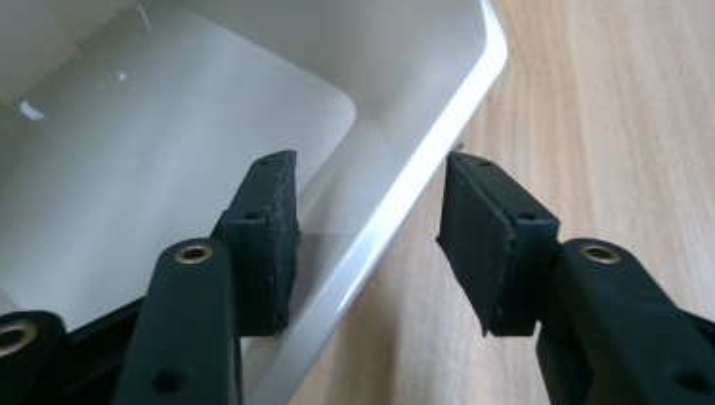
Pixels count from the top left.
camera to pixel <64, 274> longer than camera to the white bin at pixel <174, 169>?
no
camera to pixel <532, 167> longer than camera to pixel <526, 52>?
no
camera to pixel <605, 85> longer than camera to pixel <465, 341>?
yes
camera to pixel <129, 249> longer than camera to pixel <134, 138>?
no
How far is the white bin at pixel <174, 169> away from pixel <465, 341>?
The distance is about 0.122 meters.
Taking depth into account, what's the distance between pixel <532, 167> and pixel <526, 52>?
Close to 0.062 meters.
